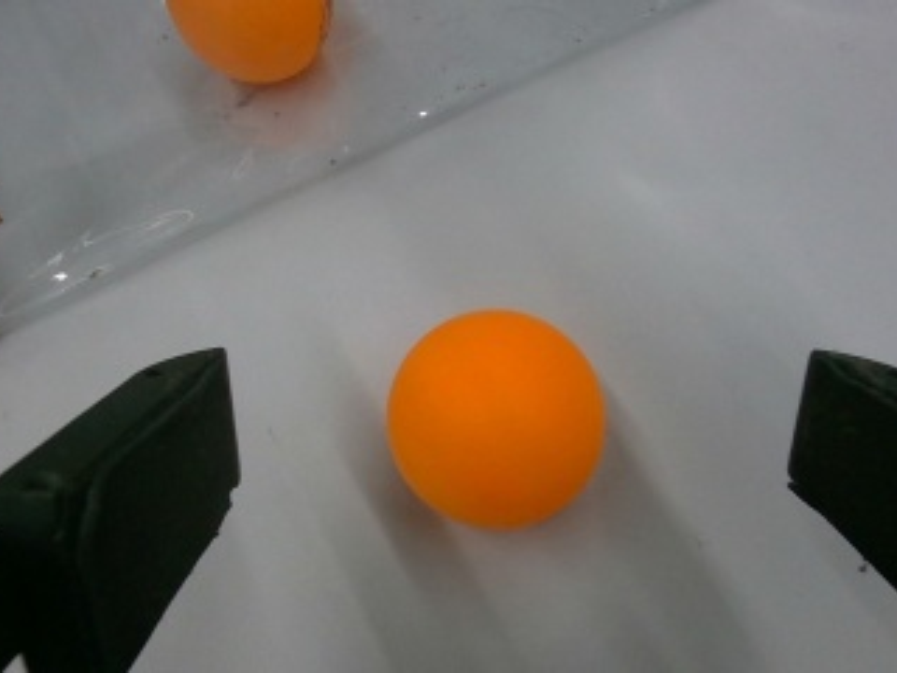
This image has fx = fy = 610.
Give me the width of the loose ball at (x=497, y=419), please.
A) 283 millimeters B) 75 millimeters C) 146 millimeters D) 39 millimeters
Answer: D
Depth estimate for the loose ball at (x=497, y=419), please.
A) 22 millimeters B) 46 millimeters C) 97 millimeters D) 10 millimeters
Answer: C
